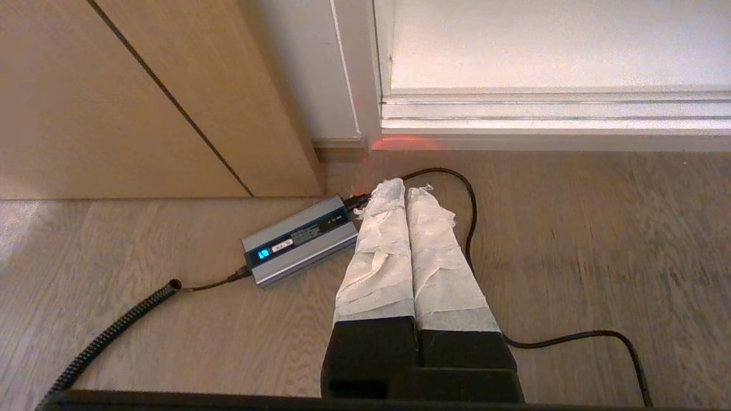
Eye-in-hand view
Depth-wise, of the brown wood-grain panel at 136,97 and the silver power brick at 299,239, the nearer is the brown wood-grain panel.
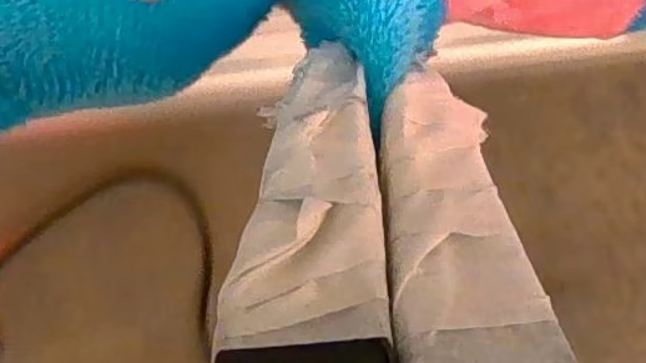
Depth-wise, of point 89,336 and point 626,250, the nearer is point 89,336.
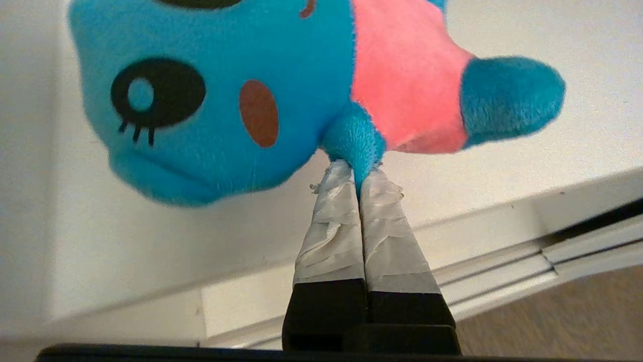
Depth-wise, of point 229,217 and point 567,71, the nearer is point 229,217.
